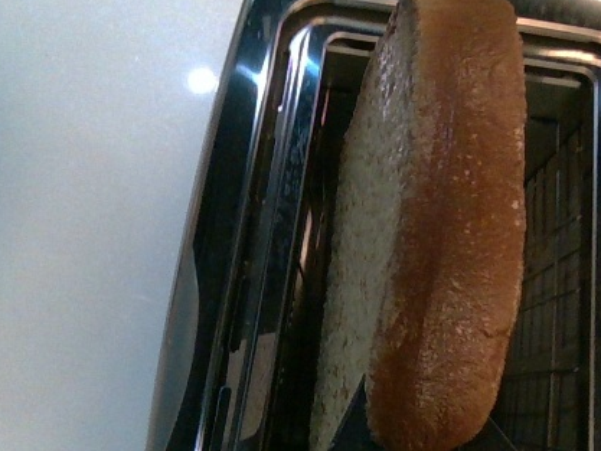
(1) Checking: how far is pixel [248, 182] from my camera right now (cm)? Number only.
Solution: 17.9
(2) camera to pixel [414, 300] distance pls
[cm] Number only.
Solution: 7.3
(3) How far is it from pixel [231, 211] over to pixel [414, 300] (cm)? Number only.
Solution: 11.0
